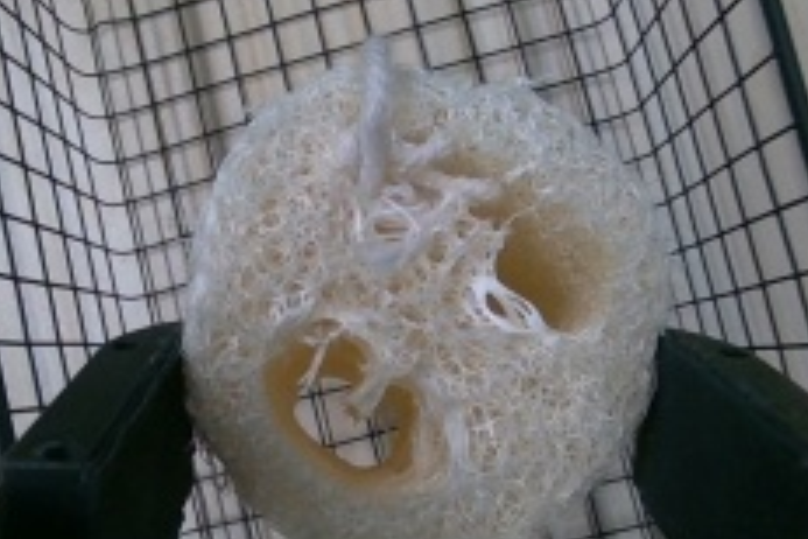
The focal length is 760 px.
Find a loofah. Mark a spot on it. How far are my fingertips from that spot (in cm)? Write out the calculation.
Where the fingertips would meet: pixel (401, 376), depth ≈ 11.2 cm
Loofah: pixel (431, 257), depth ≈ 8.6 cm
Ahead = object depth − fingertip depth = 8.6 − 11.2 = -2.6 cm
Right of the fingertips ≈ 0.1 cm
Down from the fingertips ≈ -1.5 cm
Straight-line distance = √(ahead² + right² + down²) = √((-2.6)² + 0.1² + (-1.5)²) = 3.0 cm
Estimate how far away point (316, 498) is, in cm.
8.9
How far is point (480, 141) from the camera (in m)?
0.085
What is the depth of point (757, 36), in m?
0.200
